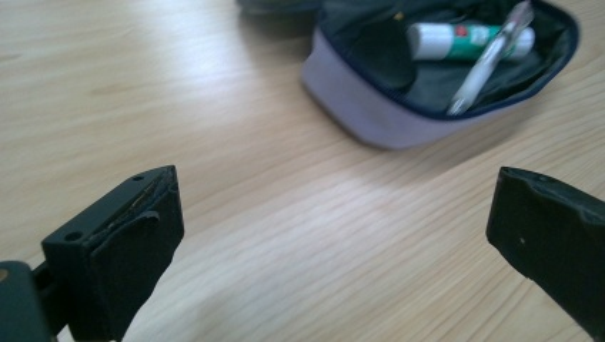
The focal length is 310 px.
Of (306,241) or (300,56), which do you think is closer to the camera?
(306,241)

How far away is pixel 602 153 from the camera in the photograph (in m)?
0.216

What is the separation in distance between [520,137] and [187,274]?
0.229 m

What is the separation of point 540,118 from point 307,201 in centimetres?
19.5

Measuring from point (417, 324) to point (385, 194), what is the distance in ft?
0.218

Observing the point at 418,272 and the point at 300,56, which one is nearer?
the point at 418,272

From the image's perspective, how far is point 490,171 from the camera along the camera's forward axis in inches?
7.59

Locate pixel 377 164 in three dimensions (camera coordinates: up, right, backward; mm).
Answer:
(4, 45, -185)

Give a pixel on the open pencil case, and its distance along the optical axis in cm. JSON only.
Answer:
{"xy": [400, 121], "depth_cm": 16.9}

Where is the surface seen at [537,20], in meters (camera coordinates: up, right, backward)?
(0.128, 0.199, -0.260)

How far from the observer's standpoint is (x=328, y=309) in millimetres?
134

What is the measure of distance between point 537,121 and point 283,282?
0.221m

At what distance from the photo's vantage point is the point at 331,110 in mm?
192

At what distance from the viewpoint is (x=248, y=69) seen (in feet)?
0.730

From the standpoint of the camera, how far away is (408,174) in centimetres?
18.3

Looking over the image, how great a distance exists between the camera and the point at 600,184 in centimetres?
19.8

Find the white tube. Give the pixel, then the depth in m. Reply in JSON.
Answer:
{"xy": [467, 39], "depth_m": 0.229}

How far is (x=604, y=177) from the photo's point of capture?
20.2cm
